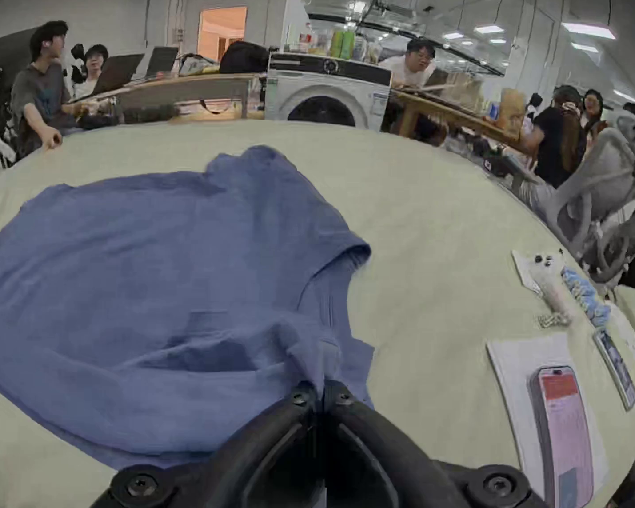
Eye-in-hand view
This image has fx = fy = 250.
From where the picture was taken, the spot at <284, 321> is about 16.2 centimeters away.
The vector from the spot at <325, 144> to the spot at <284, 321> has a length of 56.9 centimeters.
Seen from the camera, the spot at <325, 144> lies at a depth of 62.3 centimeters.
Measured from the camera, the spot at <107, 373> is 11.8 centimeters away.
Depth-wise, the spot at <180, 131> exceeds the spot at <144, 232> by 40.8 centimeters.
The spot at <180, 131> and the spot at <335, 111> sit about 76.2 centimeters from each other.
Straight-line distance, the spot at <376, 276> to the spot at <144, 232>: 26.9 centimeters.
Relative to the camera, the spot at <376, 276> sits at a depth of 25.3 centimeters.
